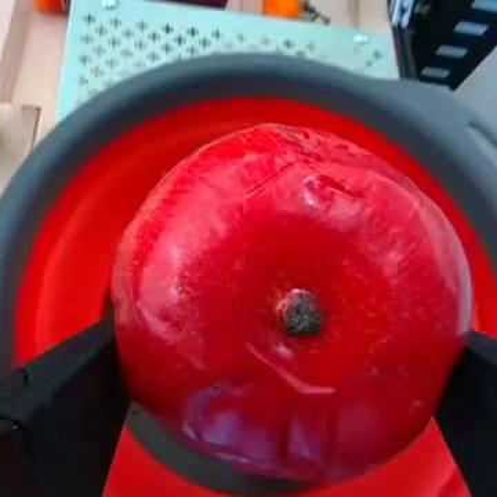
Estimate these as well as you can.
Width-wise, the red apple at pixel x=290, y=298 comes in at 6 centimetres.
The camera is separated from the red apple at pixel x=290, y=298 by 8 centimetres.
